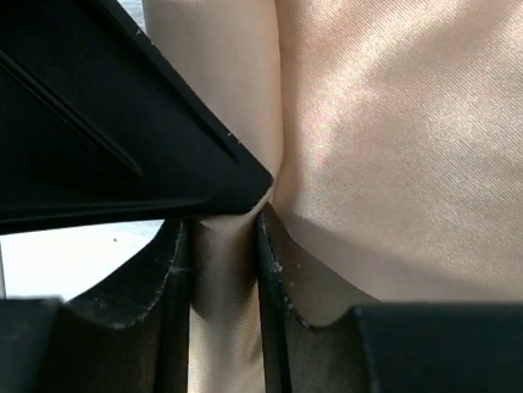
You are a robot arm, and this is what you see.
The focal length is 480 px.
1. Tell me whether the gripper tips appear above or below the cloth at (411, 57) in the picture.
below
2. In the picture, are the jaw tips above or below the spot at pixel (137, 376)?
above
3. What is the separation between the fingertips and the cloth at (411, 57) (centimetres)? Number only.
7.1
